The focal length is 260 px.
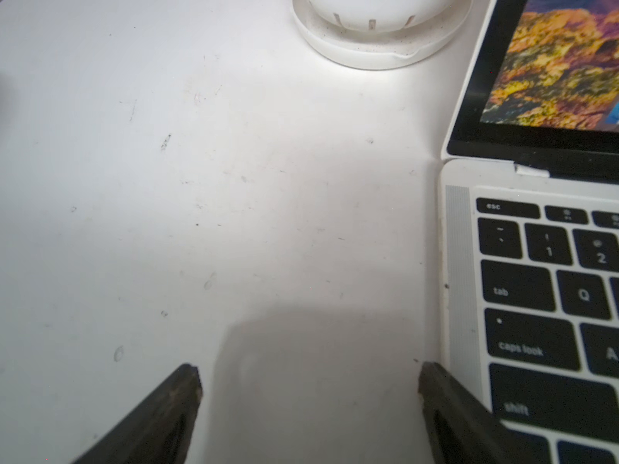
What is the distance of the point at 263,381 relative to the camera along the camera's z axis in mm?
102

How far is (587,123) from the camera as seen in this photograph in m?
0.102

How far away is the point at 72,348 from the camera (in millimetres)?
112

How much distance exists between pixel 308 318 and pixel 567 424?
3.60 inches

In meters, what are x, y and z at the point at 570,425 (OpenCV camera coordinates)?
(0.085, 0.059, 0.085)

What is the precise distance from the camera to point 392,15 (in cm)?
14.2

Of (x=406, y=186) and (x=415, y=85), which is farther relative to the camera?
(x=415, y=85)

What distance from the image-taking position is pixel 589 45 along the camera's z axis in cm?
8.8

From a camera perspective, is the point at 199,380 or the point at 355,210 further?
the point at 355,210

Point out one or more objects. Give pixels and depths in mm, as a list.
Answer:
- white utensil pot (378, 36): 151 mm

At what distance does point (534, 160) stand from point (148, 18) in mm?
265

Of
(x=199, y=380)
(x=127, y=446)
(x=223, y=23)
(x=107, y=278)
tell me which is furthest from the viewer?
(x=223, y=23)

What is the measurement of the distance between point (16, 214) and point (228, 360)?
0.140 metres

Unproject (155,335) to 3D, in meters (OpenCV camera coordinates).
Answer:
(-0.065, 0.041, 0.112)

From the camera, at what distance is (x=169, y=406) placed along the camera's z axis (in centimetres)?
7.7

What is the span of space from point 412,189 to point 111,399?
0.503 feet

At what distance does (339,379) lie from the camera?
0.100 meters

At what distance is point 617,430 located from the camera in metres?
0.084
